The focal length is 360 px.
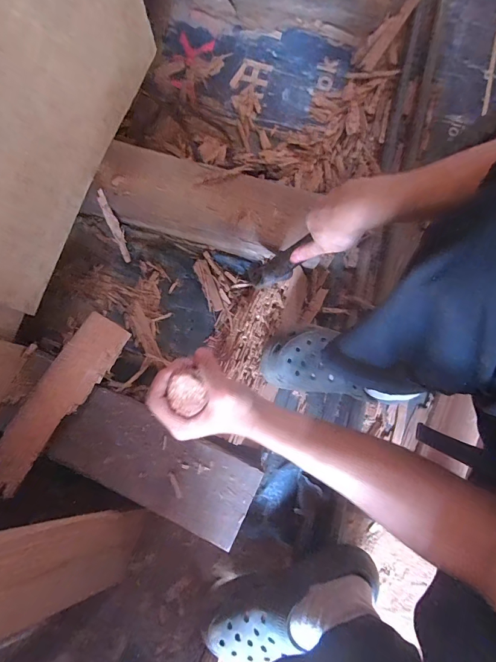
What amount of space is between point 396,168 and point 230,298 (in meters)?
0.398

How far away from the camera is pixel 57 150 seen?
1.617 ft

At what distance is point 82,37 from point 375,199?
1.481 ft

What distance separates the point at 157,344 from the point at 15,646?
485mm

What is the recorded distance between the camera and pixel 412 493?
0.299m

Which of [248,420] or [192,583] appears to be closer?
[248,420]

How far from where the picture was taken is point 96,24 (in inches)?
19.60

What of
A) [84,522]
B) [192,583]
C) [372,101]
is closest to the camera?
[84,522]

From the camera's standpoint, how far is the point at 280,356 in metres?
0.515

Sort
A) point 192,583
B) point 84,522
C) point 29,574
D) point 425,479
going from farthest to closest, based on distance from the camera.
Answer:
1. point 192,583
2. point 84,522
3. point 29,574
4. point 425,479

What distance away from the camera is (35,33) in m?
0.412

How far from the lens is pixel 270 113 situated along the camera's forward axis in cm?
69.9

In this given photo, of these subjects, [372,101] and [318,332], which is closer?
[318,332]

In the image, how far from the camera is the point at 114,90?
22.75 inches

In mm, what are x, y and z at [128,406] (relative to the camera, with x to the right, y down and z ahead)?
(-173, 109, 521)

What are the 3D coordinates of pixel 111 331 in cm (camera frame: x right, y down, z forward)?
(-19.8, 0.1, 52.1)

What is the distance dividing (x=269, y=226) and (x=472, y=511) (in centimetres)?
46.0

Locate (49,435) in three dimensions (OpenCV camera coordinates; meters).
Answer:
(-0.271, 0.143, 0.492)

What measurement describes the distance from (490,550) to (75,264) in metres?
0.660

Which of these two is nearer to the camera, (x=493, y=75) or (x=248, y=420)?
(x=248, y=420)

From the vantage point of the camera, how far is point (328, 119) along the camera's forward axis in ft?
2.284

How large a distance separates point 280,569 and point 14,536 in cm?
37.8

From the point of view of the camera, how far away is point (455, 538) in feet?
0.904
